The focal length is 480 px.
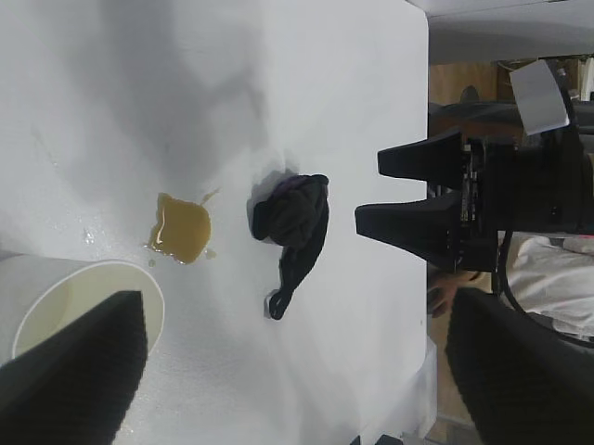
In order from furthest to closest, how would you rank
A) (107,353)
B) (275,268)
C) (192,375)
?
(275,268) > (192,375) > (107,353)

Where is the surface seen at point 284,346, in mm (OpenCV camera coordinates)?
(-18, 134, 464)

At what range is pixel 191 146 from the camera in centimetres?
35.2

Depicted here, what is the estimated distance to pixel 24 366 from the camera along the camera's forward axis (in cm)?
8.3

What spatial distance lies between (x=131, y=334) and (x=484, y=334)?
0.080 metres

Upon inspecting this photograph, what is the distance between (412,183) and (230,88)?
14.72 inches

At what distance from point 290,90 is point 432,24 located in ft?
1.268

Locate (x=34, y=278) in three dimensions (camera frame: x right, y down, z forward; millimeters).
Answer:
(-115, 30, 206)

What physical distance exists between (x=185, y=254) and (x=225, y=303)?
0.063 metres

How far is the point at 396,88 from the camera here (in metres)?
0.621

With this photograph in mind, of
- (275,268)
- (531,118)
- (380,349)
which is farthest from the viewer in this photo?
(380,349)

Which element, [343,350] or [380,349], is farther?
[380,349]

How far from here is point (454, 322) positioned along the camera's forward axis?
0.120 metres

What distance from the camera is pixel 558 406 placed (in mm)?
78

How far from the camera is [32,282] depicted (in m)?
0.203

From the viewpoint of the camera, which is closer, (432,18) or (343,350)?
(343,350)

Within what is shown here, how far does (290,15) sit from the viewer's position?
436 millimetres

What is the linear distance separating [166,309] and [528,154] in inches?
10.13

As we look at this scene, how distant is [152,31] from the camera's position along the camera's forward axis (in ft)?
1.046

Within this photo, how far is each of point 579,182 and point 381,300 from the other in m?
0.408

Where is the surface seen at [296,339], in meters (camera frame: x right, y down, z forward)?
(-0.006, 0.132, 0.480)

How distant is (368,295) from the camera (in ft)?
1.958
